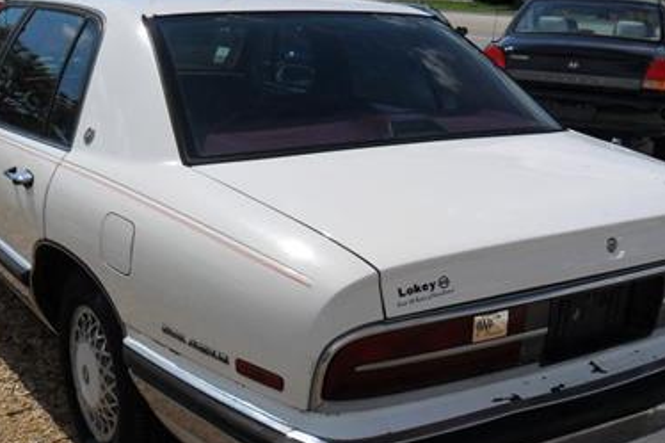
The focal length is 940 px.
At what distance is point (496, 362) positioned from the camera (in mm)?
2342

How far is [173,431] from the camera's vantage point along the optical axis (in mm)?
2633

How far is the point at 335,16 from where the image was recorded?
11.9 feet

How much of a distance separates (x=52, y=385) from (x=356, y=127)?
1.79m

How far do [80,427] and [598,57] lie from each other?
19.3 feet

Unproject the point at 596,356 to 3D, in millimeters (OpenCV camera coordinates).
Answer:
(715, 366, 2521)

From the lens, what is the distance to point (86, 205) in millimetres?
2920

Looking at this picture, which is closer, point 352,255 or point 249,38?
point 352,255

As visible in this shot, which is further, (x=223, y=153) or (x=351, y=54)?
(x=351, y=54)

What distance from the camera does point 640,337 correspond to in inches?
104

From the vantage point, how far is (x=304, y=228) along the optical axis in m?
2.30

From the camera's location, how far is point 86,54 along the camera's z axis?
3344mm

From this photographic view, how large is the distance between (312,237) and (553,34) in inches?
265

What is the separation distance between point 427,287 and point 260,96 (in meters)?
1.19

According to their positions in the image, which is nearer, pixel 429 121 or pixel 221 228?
pixel 221 228

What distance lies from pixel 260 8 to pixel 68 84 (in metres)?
0.76

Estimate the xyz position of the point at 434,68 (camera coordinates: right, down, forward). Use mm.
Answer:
(392, -586, 3605)

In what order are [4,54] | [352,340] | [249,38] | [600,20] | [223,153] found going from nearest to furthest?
1. [352,340]
2. [223,153]
3. [249,38]
4. [4,54]
5. [600,20]

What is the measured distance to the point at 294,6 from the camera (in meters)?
3.64

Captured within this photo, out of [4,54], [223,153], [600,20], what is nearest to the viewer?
[223,153]

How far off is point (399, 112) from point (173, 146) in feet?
2.84

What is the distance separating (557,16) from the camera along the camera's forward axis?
29.7ft

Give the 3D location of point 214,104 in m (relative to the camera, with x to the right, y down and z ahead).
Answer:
(-0.38, -0.38, 3.01)
